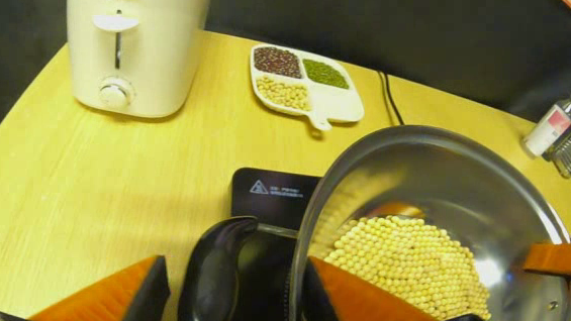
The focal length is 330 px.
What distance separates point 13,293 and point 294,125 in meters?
0.322

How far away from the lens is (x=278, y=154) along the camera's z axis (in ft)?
1.050

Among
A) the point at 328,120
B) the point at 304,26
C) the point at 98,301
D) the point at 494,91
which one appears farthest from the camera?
the point at 494,91

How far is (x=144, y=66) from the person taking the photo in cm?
24.0

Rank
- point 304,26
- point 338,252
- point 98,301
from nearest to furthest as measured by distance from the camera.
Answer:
point 98,301, point 338,252, point 304,26

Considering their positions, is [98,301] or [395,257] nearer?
[98,301]

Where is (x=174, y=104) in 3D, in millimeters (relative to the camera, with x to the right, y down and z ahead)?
(-105, -60, 290)

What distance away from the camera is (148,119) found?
29.1cm

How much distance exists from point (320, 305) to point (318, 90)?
0.336m

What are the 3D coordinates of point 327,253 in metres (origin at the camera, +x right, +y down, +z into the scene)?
(0.029, 0.070, 0.206)

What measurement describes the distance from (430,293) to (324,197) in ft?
0.460

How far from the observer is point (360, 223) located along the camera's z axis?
228mm

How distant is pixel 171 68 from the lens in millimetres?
255

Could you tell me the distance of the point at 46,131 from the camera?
0.235m

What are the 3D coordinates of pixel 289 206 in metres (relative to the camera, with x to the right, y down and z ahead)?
(0.003, 0.037, 0.226)

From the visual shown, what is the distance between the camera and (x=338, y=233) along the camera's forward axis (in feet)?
0.711

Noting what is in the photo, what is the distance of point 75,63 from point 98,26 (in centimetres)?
5.9

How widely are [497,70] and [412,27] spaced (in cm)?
24.7

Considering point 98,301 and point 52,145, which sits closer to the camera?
point 98,301

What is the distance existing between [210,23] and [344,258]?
0.408m

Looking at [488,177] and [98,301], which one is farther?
[488,177]

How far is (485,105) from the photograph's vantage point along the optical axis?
24.49 inches

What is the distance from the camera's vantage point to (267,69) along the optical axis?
397mm
